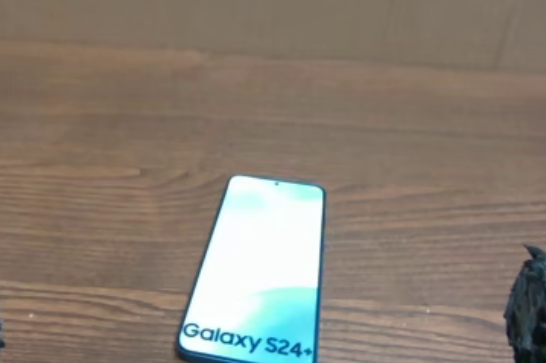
Relative to the jaws, the side-to-side position of the phone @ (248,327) is 0.006m to the right.
In this camera frame, the fingers aim at the phone once they move down.
